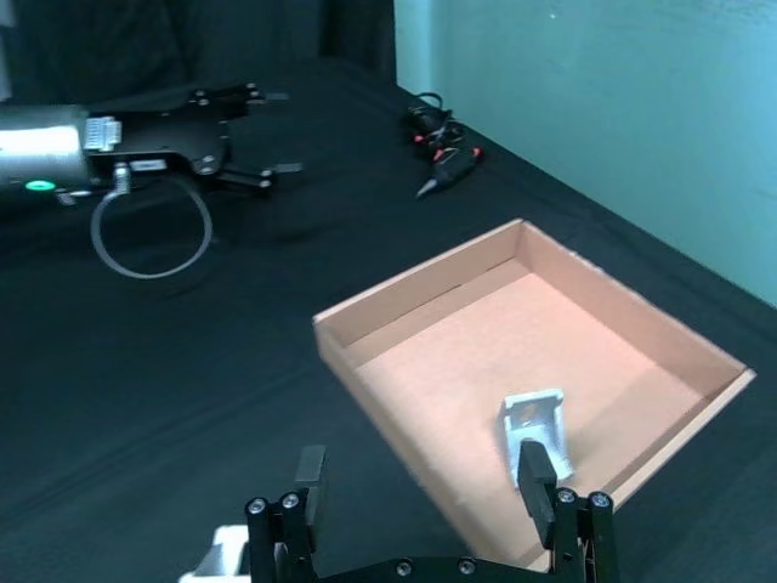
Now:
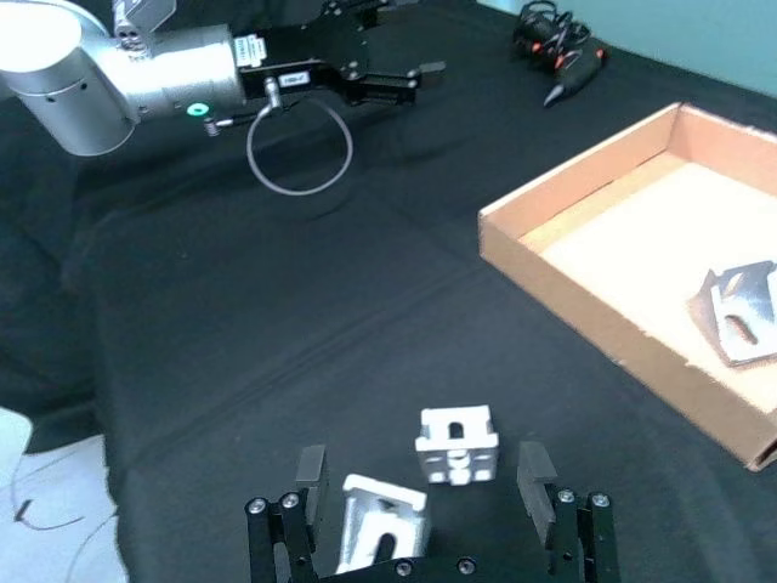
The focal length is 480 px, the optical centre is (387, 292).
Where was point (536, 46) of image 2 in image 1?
[418, 137]
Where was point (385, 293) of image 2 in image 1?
[217, 388]
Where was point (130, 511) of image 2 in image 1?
out of view
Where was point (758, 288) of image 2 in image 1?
[549, 417]
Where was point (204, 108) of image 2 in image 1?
[47, 185]
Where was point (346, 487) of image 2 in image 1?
out of view
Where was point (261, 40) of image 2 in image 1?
[118, 123]
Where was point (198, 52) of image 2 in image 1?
[38, 132]
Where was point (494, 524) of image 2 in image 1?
out of view
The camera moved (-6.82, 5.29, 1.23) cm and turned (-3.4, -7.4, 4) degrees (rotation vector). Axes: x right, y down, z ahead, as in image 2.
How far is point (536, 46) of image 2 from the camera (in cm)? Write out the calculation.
Same point in image 1: (418, 137)
Lens distortion: small
With the camera's turn undone = (418, 137) rotated by (3.4, 7.4, -4) degrees = (470, 98)
Disparity in x = 470 - 536 = -66 px
Pixels from centre = 470 - 387 = 83 px
Depth = (focal length × move right - pixels from centre × move ahead) / disparity = (480 × (-6.82) - 83 × 1.23) / (-66) = (-3273.6 - 102.09) / (-66) = -3375.69 / (-66) = 51.1 cm
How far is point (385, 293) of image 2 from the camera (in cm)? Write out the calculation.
Same point in image 1: (217, 388)
Lens distortion: small
With the camera's turn undone = (217, 388) rotated by (3.4, 7.4, -4) degrees = (291, 365)
Disparity in x = 291 - 385 = -94 px
Pixels from centre = 291 - 387 = -96 px
Depth = (focal length × move right - pixels from centre × move ahead) / disparity = (480 × (-6.82) - (-96) × 1.23) / (-94) = (-3273.6 - (-118.08)) / (-94) = -3155.52 / (-94) = 33.6 cm
